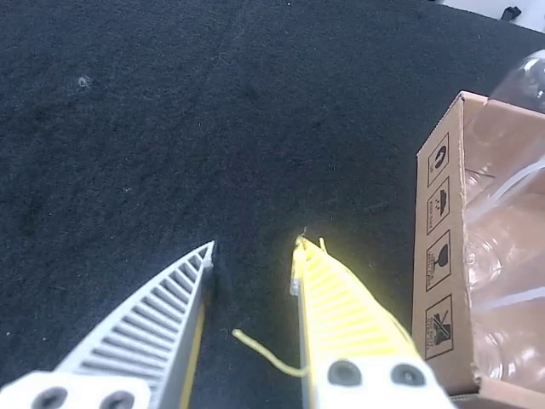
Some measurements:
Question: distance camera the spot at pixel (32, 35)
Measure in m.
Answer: Around 0.265 meters

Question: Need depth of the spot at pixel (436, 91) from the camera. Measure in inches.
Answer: Around 10.2 inches

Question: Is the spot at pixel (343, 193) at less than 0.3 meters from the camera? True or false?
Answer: True

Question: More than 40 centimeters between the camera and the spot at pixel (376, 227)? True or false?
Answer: False

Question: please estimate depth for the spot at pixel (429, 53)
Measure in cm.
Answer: Around 28.7 centimeters

